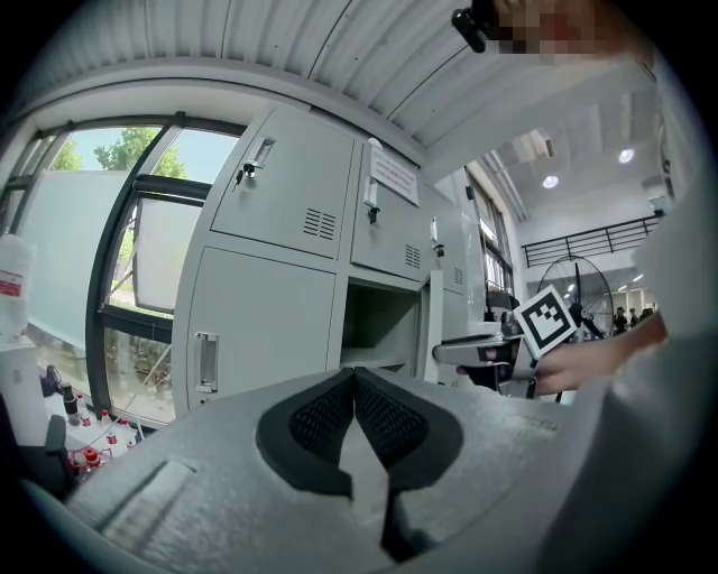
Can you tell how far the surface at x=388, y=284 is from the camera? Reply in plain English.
Estimated at 433 millimetres.
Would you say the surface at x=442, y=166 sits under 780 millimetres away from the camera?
no
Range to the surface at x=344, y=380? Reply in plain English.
Around 93 millimetres.
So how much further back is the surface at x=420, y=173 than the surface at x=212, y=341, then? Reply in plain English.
Around 1203 millimetres, I think.
